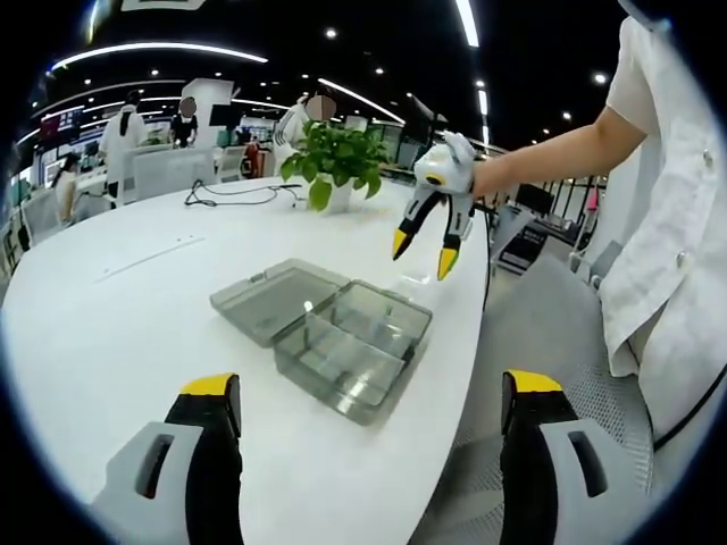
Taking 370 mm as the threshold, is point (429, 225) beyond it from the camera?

yes

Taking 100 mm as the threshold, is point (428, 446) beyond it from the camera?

yes

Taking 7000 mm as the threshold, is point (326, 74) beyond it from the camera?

no

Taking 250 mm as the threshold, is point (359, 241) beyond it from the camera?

yes

